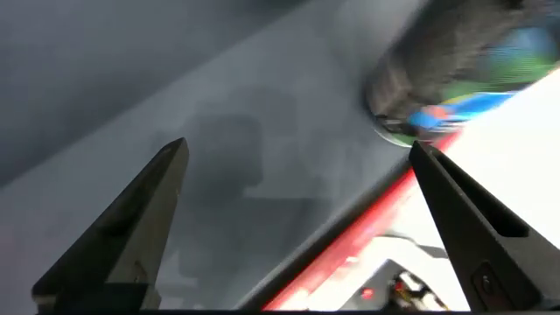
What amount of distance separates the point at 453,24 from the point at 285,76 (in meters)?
0.11

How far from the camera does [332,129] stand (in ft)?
0.61

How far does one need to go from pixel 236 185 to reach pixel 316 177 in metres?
0.05

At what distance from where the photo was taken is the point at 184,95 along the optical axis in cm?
18.8

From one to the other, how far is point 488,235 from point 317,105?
13.1 centimetres

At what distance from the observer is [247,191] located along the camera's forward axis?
0.561ft

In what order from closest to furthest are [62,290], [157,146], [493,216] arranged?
1. [62,290]
2. [493,216]
3. [157,146]

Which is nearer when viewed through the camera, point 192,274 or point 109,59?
point 192,274

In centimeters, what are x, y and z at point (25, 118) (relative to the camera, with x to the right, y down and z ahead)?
(-15.5, -2.7, 17.7)

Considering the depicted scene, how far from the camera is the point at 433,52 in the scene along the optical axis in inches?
4.81

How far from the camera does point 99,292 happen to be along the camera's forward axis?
0.209 ft

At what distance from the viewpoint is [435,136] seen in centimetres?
16.9

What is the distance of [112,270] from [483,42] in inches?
5.47

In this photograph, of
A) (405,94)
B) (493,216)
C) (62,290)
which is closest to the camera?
(62,290)

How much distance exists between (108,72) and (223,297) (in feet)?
0.53

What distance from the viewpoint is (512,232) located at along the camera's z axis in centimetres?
8.2

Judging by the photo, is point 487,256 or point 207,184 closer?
point 487,256

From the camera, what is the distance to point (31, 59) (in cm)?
19.0

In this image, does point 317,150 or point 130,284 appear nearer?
point 130,284

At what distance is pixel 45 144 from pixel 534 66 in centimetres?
24.4

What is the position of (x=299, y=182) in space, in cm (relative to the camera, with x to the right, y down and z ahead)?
(1.4, 1.2, 17.5)

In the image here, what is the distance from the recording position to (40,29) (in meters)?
0.20

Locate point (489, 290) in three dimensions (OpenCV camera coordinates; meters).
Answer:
(0.059, 0.036, 0.079)
